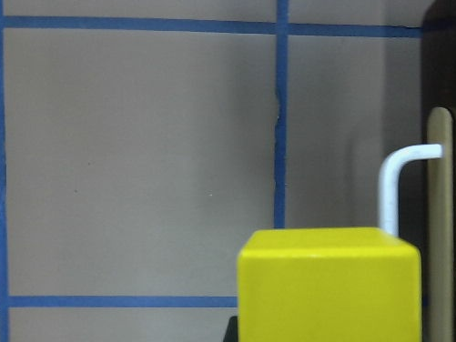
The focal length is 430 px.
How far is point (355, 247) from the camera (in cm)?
11.7
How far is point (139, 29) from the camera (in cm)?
35.6
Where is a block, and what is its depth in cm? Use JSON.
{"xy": [328, 341], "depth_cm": 11.4}
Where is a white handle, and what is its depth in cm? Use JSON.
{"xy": [393, 190], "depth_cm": 25.0}
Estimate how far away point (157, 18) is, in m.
0.356
